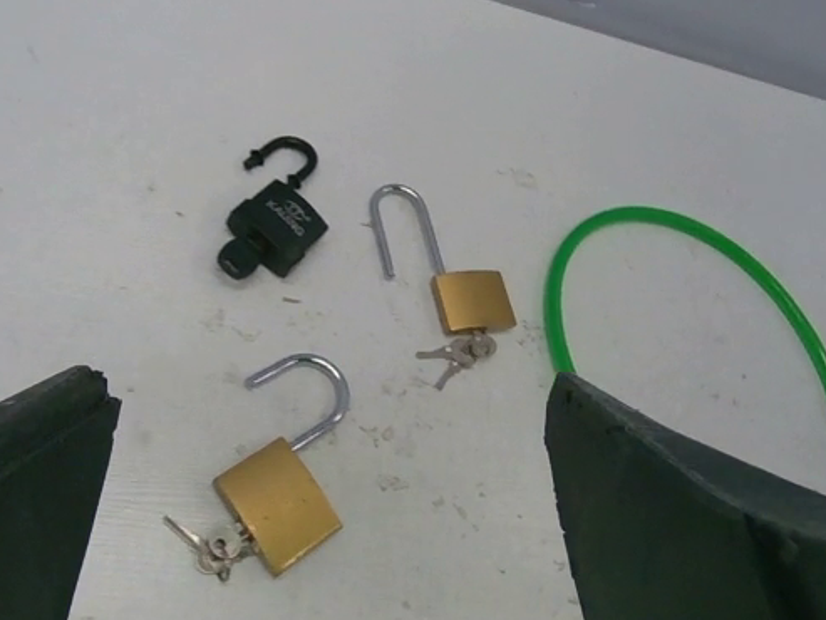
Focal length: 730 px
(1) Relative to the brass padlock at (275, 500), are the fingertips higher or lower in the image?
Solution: In the image, the fingertips appear higher than the brass padlock at (275, 500).
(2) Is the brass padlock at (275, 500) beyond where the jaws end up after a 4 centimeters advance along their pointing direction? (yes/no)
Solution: yes
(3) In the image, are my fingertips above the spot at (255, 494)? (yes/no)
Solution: Yes.
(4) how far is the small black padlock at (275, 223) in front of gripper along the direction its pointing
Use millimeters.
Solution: 269 millimeters more.
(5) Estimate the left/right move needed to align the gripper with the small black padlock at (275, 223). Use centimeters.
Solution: Best guess: 4.7 centimeters to the left.
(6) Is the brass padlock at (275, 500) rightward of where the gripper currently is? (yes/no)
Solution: no
